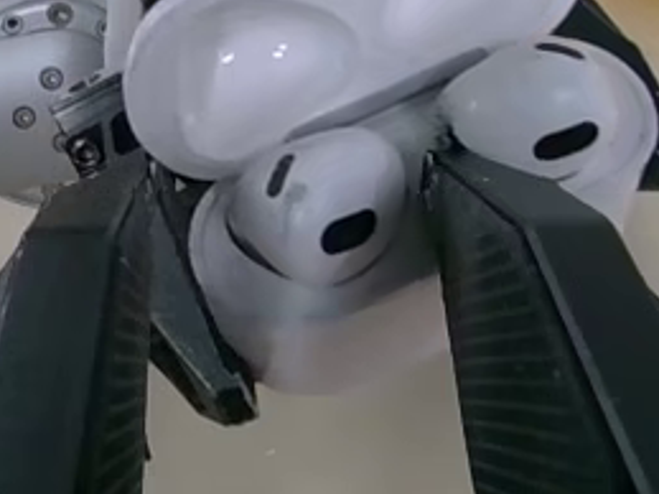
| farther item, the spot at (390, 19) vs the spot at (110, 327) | the spot at (390, 19) |
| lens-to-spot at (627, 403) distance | 2.6 in |
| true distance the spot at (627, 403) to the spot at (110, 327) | 1.3 in |
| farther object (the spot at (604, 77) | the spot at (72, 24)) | the spot at (72, 24) |
